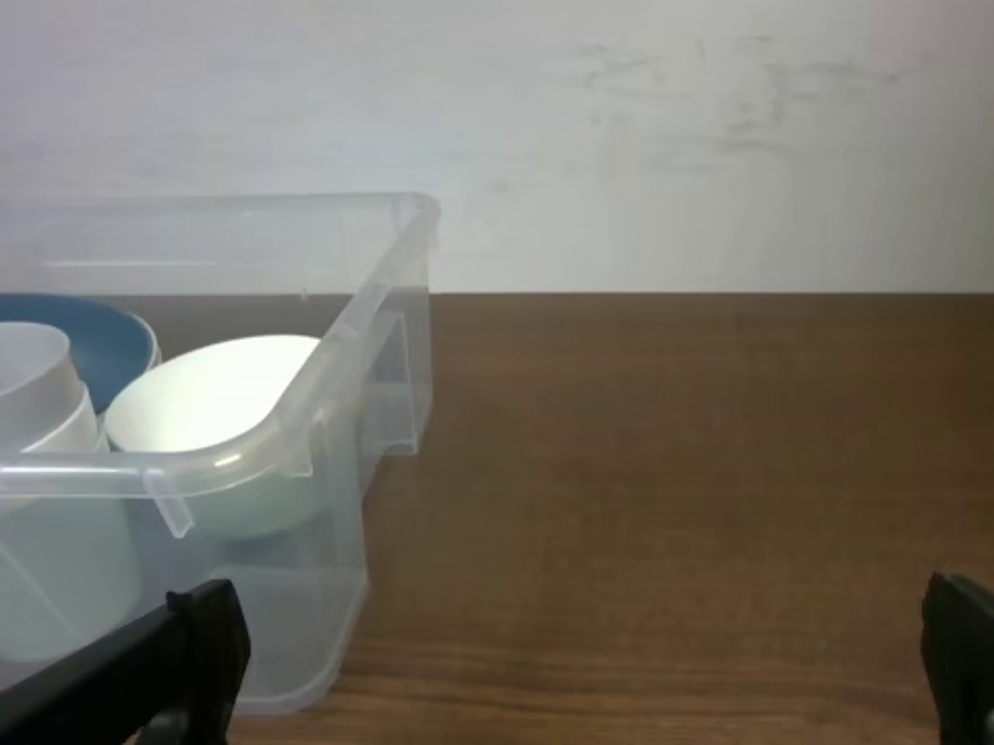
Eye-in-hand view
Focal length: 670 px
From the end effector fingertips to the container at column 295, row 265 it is 394 mm.
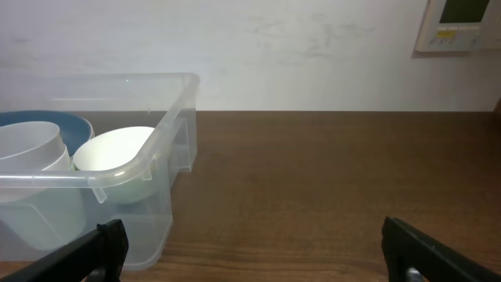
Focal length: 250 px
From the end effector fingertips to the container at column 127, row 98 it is 408 mm.
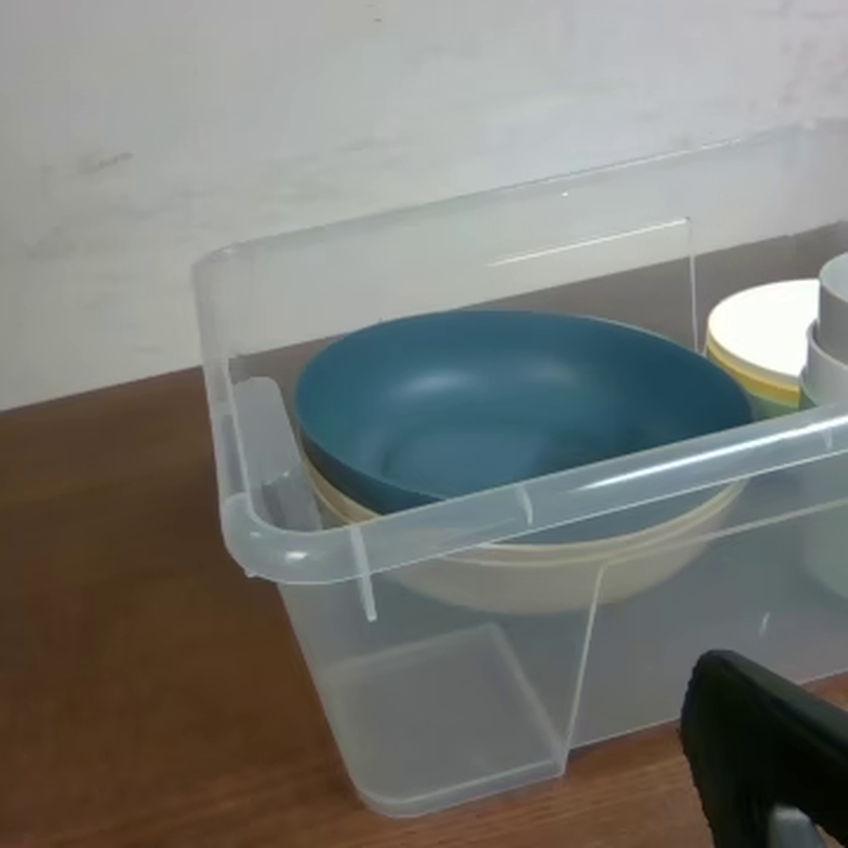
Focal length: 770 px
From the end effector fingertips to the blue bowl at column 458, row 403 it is 342 mm.
